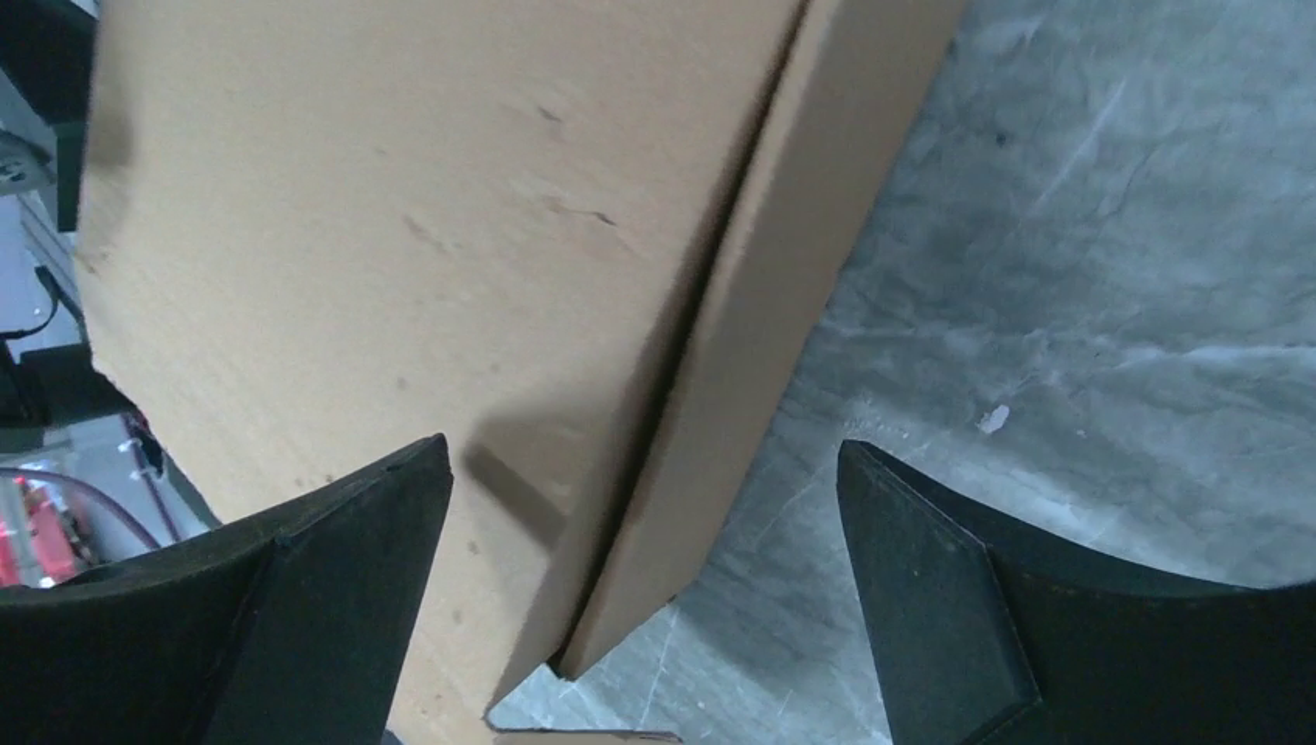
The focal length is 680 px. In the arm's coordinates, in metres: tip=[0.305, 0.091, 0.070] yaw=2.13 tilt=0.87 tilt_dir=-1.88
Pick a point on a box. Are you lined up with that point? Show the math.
Box: at (472, 218)
Going straight down, the gripper lands at: (644, 453)
Offset right in the image ≈ -0.029 m
Offset up in the image ≈ 0.051 m
Image right, in the arm's axes = (cos(yaw), sin(yaw)) = (cos(2.13), sin(2.13)) = (-0.531, 0.848)
Image up, in the arm's axes = (-sin(yaw), cos(yaw)) = (-0.848, -0.531)
Move = offset right × image right + offset up × image up = -0.029 × (-0.531, 0.848) + 0.051 × (-0.848, -0.531) = (-0.028, -0.052) m
New position = tip + move = (0.305, 0.091) + (-0.028, -0.052) = (0.277, 0.039) m
Length of the move = √((-0.028)² + (-0.052)²) = 0.059 m
Lined up (within 0.02 m)? 0.059 ≥ 0.02, so no
